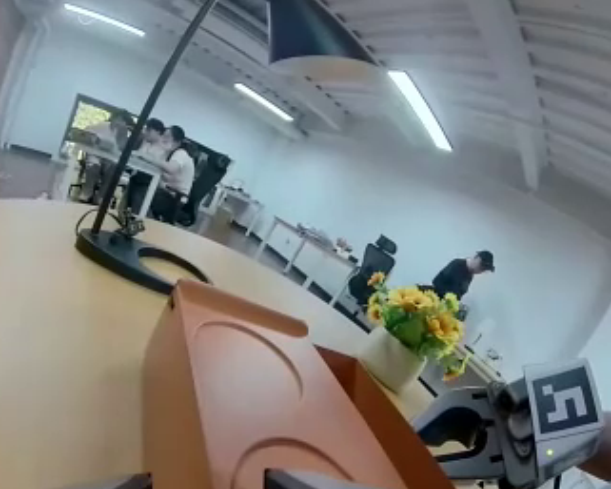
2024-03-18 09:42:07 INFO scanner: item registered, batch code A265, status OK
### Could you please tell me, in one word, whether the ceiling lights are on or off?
On

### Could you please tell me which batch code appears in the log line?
A265

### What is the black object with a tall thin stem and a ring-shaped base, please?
It is a desk lamp.

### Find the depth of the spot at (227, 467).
0.09m

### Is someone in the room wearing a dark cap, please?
Yes, someone is.

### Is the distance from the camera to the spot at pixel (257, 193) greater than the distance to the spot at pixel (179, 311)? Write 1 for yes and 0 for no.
1

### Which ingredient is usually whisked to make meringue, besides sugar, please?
Egg whites

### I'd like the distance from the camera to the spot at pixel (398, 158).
4.46m

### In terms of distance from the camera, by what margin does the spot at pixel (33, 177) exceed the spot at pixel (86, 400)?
2.40m

